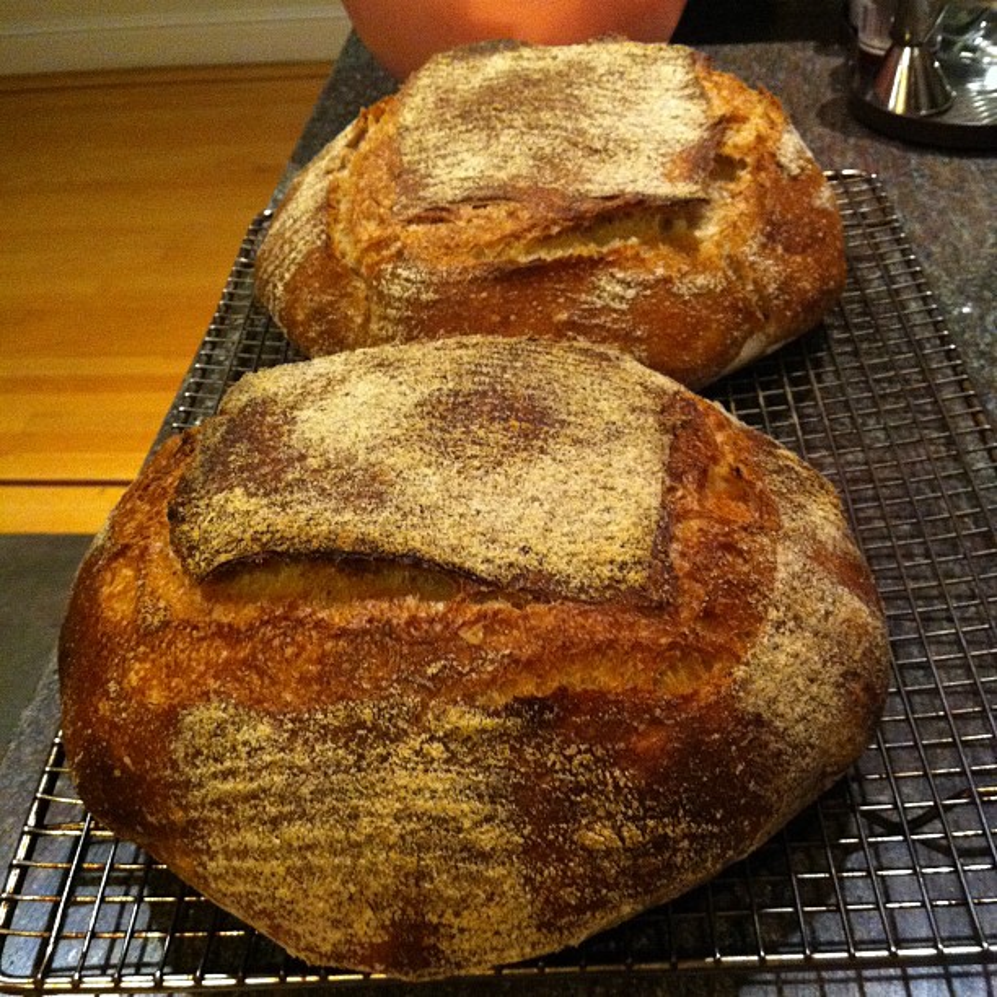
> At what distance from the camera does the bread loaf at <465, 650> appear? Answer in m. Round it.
0.45
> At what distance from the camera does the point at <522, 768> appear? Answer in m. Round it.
0.44
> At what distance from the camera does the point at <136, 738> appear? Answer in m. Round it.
0.47
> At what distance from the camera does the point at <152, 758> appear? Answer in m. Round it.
0.46
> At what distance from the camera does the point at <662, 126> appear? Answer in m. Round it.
0.65
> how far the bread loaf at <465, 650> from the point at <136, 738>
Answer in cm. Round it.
10
